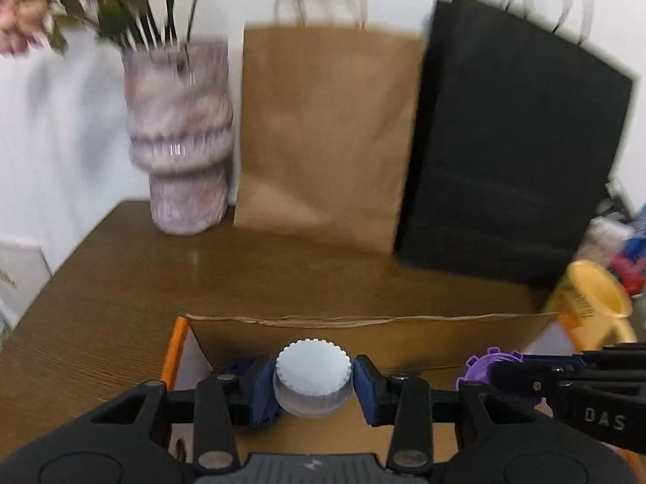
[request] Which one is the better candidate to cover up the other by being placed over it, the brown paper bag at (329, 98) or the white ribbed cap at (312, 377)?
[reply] the brown paper bag
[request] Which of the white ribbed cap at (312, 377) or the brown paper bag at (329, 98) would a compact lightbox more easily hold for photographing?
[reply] the white ribbed cap
